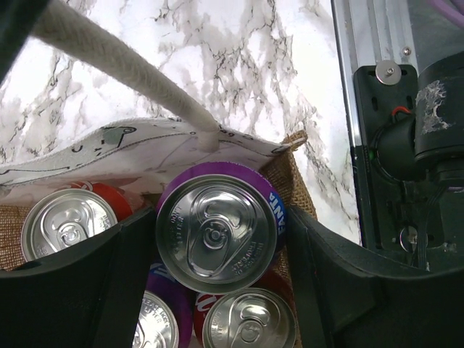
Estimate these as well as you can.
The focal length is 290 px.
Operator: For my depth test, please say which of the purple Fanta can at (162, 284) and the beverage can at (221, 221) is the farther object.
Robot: the purple Fanta can
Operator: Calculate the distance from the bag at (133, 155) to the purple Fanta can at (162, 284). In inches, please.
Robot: ~3.1 in
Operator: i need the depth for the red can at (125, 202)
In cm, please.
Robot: ~17.9 cm
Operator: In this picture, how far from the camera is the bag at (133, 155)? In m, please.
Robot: ~0.163 m
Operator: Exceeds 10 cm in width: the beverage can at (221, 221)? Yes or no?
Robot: no
